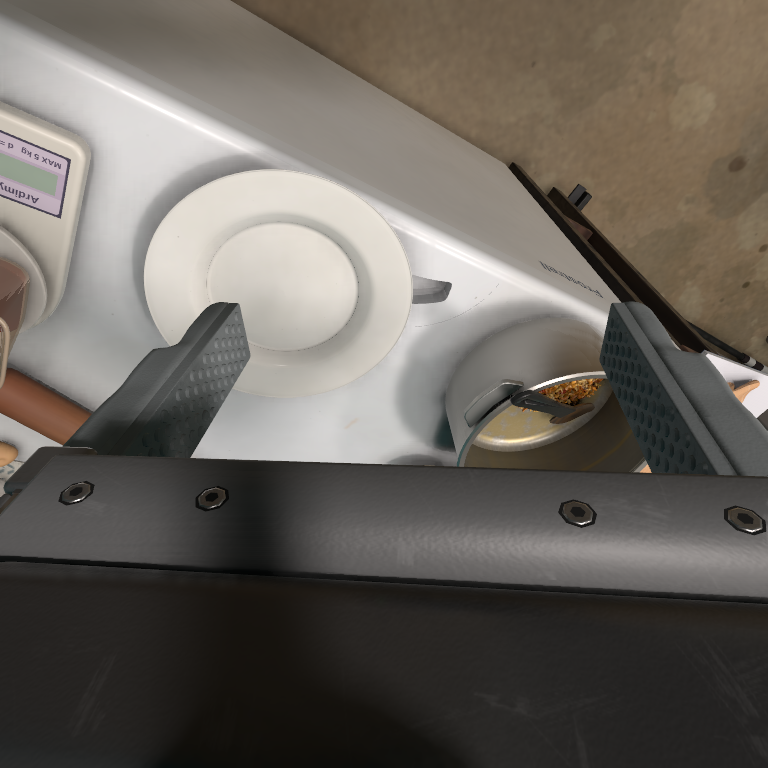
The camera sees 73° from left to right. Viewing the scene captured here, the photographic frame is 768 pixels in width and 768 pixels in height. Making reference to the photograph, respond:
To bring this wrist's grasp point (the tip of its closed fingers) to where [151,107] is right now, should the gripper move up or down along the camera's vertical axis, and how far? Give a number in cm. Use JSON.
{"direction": "up", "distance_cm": 21.2}

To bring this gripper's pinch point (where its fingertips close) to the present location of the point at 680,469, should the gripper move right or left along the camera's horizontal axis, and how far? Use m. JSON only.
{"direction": "right", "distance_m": 0.049}

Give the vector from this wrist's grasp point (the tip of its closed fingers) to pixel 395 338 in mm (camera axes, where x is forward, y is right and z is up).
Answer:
(427, 2, 35)

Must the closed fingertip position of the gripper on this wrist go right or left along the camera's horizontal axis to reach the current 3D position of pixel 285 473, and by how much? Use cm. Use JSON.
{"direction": "left", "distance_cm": 2.6}

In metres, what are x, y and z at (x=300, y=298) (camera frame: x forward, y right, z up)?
(0.561, -0.090, 0.092)

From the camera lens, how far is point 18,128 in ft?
1.326

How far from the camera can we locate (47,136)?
41.1 cm

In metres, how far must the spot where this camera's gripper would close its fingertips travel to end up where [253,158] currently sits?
0.378

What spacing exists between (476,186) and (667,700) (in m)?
0.965

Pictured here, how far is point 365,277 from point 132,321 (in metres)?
0.255

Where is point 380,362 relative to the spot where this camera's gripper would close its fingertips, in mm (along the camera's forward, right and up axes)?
(480, -15, 10)

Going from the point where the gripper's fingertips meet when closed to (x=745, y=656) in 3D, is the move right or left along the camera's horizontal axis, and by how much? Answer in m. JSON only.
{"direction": "right", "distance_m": 0.025}

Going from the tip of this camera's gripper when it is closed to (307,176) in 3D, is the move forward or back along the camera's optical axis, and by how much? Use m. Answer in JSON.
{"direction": "forward", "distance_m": 0.295}

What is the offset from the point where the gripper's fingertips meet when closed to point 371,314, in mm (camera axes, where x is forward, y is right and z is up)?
(408, -24, 59)

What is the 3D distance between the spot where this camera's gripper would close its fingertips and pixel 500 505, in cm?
9.8

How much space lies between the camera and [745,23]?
3.978ft

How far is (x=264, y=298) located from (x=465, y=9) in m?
0.963

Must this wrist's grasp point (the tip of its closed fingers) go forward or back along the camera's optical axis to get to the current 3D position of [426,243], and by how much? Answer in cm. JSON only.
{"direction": "forward", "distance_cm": 38.1}

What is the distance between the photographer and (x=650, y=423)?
0.396 feet

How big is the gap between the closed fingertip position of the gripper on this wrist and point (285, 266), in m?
0.400
